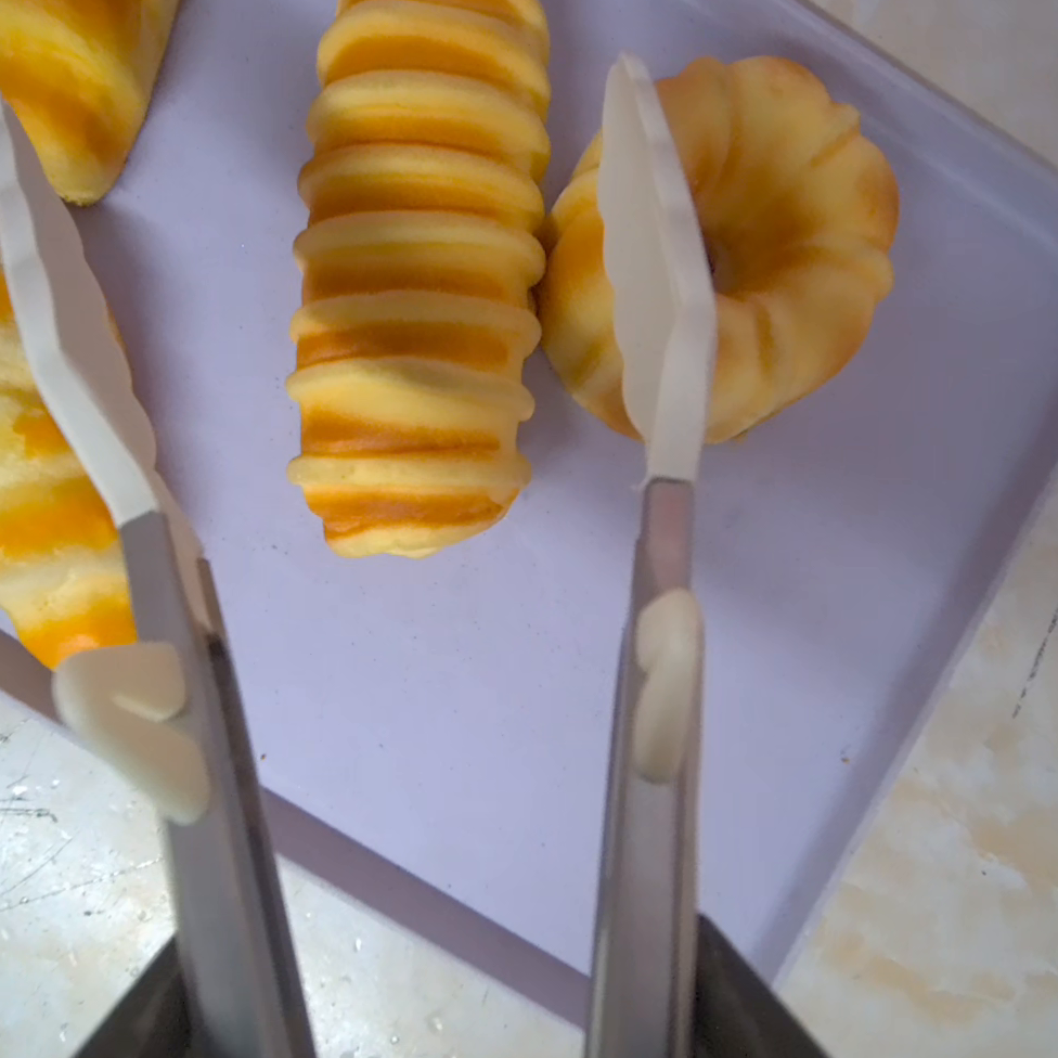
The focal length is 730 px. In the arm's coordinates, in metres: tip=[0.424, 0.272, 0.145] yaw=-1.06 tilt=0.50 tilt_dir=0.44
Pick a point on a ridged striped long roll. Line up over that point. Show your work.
Ridged striped long roll: pixel (416, 328)
Spot straight below the gripper: (423, 760)
Gap right in the image ~ -0.002 m
Gap up in the image ~ 0.110 m
Image right, in the arm's axes = (cos(yaw), sin(yaw)) = (cos(-1.06), sin(-1.06)) = (0.489, -0.872)
Image up, in the arm's axes = (-sin(yaw), cos(yaw)) = (0.872, 0.489)
Move = gap right * image right + gap up * image up = -0.002 * (0.489, -0.872) + 0.110 * (0.872, 0.489) = (0.095, 0.056) m
Target = tip + move = (0.424, 0.272) + (0.095, 0.056) = (0.519, 0.328) m
Distance to move = sqrt(0.095**2 + 0.056**2) = 0.110 m
Lined up before moving (within 0.02 m)? 0.110 >= 0.02, so no
